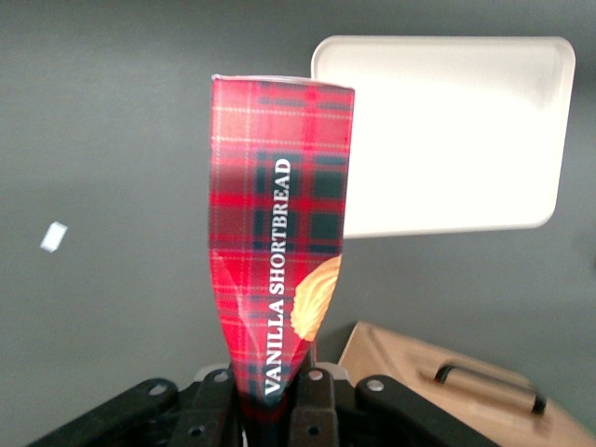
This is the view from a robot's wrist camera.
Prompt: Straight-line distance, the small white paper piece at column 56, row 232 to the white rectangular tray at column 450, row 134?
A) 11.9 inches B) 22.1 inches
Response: B

